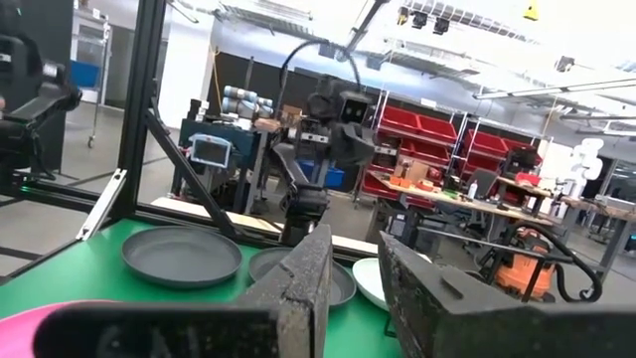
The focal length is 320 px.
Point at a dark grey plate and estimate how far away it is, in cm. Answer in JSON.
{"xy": [184, 258], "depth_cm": 53.4}
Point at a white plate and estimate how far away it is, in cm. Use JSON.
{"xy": [368, 276], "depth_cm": 61.7}
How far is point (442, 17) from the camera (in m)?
3.423
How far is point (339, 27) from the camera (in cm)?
392.8
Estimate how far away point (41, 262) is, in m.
0.437
